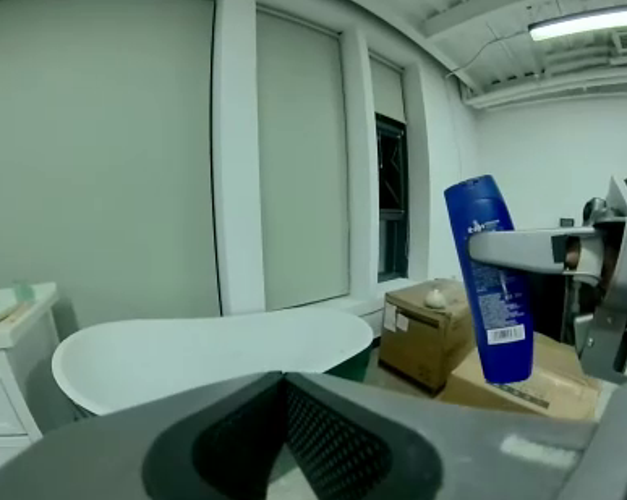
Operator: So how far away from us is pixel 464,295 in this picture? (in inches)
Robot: 58.2 inches.
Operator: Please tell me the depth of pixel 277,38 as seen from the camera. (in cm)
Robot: 131.0 centimeters.
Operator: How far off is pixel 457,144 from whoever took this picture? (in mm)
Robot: 2381 millimeters.
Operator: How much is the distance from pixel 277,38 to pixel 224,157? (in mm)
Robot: 997 millimeters.
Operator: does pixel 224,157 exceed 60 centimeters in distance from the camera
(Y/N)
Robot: Y.
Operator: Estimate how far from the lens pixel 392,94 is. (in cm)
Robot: 200.7 centimeters.
